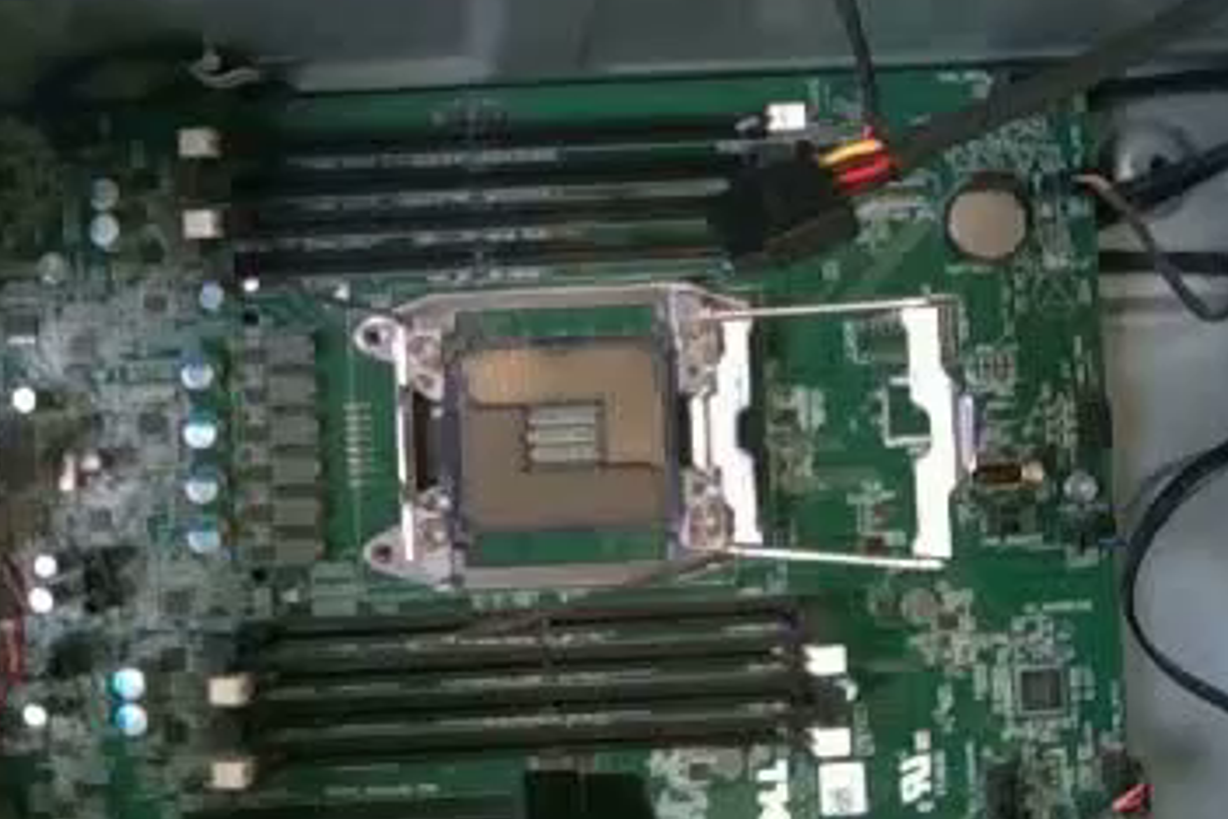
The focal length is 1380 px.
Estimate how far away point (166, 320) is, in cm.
35.9
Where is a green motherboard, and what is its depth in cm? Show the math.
Pixel: (425, 481)
Edges: (12, 553), (1106, 510)
Size in the image = √((1106 − 12)² + (553 − 510)²) = 1095 px
True size ≈ 28.4 cm
Depth = focal length × true size ÷ size in the image = 1380 × 28.4 ÷ 1095 = 35.8 cm
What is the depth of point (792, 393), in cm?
35.9
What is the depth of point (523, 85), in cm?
36.1
